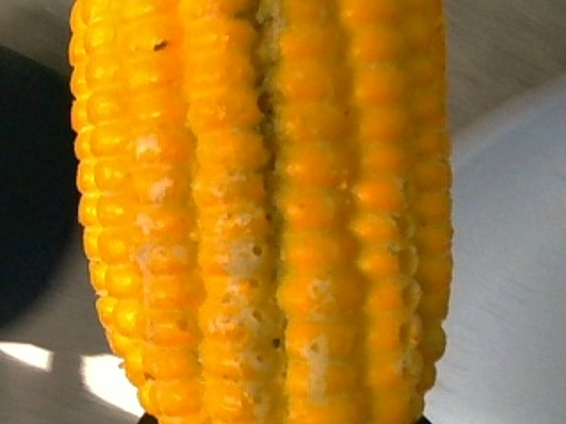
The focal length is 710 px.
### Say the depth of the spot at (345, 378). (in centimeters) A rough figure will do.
about 7 centimeters

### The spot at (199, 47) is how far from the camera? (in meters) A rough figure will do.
about 0.07 meters

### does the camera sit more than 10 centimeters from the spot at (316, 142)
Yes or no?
no

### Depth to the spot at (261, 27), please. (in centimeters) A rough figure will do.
about 7 centimeters

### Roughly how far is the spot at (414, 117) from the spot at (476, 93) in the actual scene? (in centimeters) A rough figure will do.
about 17 centimeters

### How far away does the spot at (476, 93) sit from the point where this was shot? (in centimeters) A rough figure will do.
about 24 centimeters

